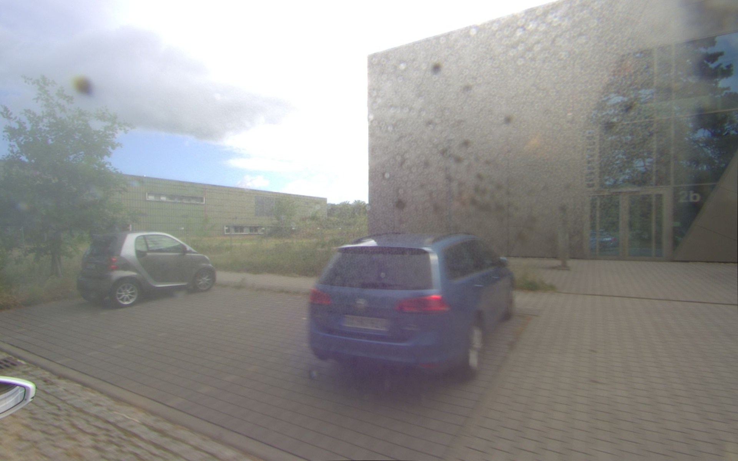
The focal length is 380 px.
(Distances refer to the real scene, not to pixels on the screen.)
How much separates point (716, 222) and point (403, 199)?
11645 millimetres

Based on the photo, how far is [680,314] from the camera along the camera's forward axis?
20.5 ft

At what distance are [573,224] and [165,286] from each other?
1420 centimetres

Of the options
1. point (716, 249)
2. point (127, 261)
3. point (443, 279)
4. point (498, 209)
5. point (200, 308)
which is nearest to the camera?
point (443, 279)

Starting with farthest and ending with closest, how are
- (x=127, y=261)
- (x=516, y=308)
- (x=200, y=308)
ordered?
(x=127, y=261)
(x=200, y=308)
(x=516, y=308)

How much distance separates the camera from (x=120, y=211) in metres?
11.3

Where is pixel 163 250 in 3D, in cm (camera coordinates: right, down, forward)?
(-520, 32, 950)

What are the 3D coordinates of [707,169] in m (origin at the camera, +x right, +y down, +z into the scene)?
(26.43, -5.09, 29.54)

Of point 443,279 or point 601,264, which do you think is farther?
point 601,264

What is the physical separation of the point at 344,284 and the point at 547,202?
13930 millimetres

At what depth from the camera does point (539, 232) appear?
1544cm

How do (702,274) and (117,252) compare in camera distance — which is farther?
(702,274)

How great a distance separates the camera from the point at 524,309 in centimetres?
683

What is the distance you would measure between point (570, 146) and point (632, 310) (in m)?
10.1

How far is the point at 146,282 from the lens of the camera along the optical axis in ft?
27.4

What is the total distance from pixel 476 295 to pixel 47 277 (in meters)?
10.7

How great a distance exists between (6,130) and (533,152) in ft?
56.2

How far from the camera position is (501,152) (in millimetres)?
16165

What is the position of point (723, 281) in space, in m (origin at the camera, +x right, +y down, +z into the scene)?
(8.81, 1.04, 9.39)

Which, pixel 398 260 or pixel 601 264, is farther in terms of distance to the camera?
pixel 601 264

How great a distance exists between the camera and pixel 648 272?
430 inches

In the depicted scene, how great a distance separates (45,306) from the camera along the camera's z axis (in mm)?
8180

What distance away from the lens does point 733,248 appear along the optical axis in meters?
12.4
